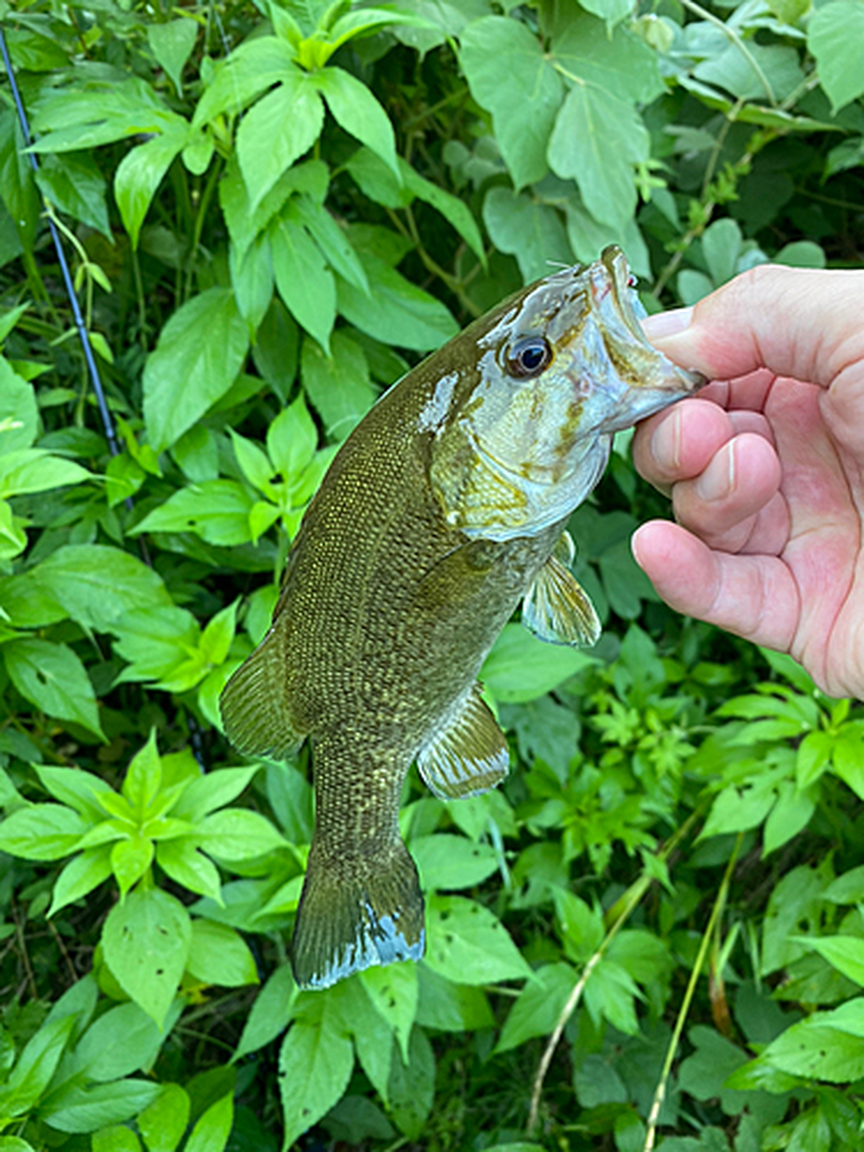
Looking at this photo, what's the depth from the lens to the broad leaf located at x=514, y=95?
The depth is 0.441 m.

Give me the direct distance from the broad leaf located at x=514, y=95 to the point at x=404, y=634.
About 0.241 m apart.

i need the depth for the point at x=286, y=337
The point at x=286, y=337 sits about 0.472 m away.

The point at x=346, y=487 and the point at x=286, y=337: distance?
I get 0.216 m.

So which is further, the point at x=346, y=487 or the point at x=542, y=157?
Looks like the point at x=542, y=157.

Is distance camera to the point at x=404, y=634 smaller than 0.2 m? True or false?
false

